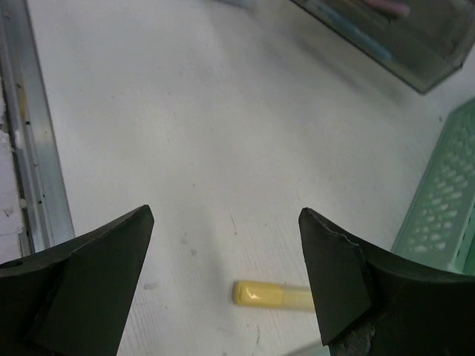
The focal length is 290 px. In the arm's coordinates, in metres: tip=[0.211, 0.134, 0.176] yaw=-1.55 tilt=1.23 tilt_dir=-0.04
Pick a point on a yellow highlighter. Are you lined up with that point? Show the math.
Yellow highlighter: pixel (249, 293)
Going straight down, the gripper lands at: (205, 249)
Error right in the image ≈ 0.043 m
Error up in the image ≈ -0.042 m
Image right, in the arm's axes = (cos(yaw), sin(yaw)) = (cos(-1.55), sin(-1.55)) = (0.021, -1.000)
Image up, in the arm's axes = (-sin(yaw), cos(yaw)) = (1.000, 0.021)
Move = error right × image right + error up × image up = 0.043 × (0.021, -1.000) + (-0.042) × (1.000, 0.021) = (-0.041, -0.044) m
New position = tip + move = (0.211, 0.134) + (-0.041, -0.044) = (0.170, 0.090) m
Distance to move = √((-0.041)² + (-0.044)²) = 0.060 m
Lined up (within 0.02 m)? 0.060 ≥ 0.02, so no
